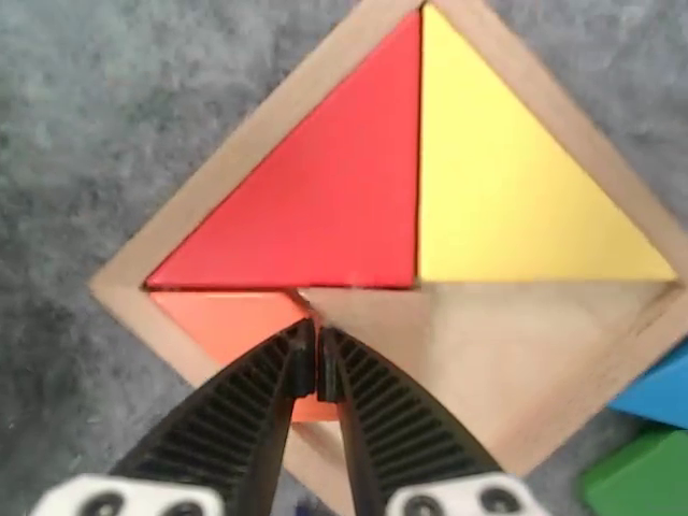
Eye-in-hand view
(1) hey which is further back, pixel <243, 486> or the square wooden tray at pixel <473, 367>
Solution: Farther: the square wooden tray at pixel <473, 367>
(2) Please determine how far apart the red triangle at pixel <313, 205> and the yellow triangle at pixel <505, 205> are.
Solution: It comes to 0.049 meters.
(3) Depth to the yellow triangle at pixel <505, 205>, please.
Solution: The depth is 0.126 meters.
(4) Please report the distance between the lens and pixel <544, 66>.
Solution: Approximately 0.127 meters.
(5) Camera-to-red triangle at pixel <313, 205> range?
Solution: Maybe 0.124 meters.
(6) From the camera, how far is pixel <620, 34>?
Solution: About 0.127 meters.
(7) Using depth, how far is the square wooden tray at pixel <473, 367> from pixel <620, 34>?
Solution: 0.096 meters or so.
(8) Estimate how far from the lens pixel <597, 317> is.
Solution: 0.136 meters from the camera.
